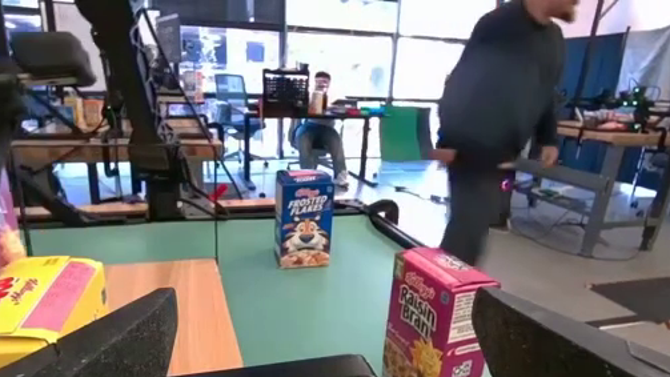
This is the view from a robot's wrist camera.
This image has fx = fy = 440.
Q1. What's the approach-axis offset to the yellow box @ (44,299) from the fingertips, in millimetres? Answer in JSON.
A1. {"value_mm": 41}

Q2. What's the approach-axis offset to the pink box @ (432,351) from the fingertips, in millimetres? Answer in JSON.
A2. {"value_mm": 173}

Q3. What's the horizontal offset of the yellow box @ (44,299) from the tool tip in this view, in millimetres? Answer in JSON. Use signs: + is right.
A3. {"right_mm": -100}

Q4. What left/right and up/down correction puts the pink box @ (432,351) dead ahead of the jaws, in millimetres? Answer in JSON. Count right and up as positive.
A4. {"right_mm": 90, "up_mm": -132}

